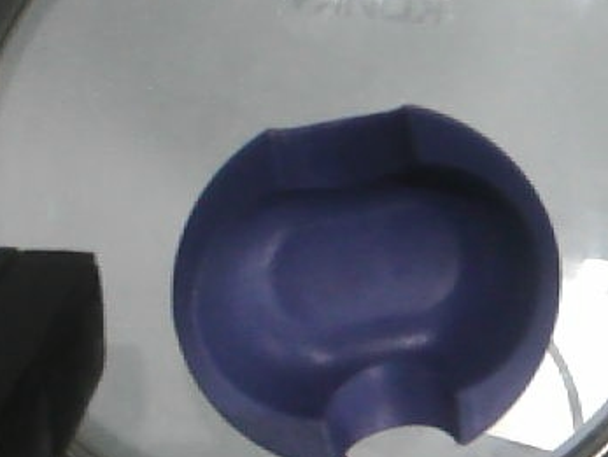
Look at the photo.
Estimate the camera's range to pixel (587, 260). A rough figure will do.
Answer: around 19 cm
Give me the direct distance from pixel (253, 309) to pixel (32, 146). A rough figure will do.
Answer: around 7 cm
How far is pixel (32, 146) from me, looking through this camera? A rough figure will do.
Answer: around 19 cm
From this vantage point, how far off is pixel (445, 335)? A rough figure will do.
Answer: around 15 cm
Between pixel (211, 154) and pixel (360, 419), what's closest to the camera?
Answer: pixel (360, 419)
how far between pixel (445, 335) and pixel (587, 260)
A rough figure will do.
Answer: around 6 cm
Give the depth of pixel (253, 309) relative to the camera. A rough figure will do.
Answer: around 14 cm
Tell me the distance between the camera and pixel (163, 228). A rough figure will do.
Answer: around 19 cm
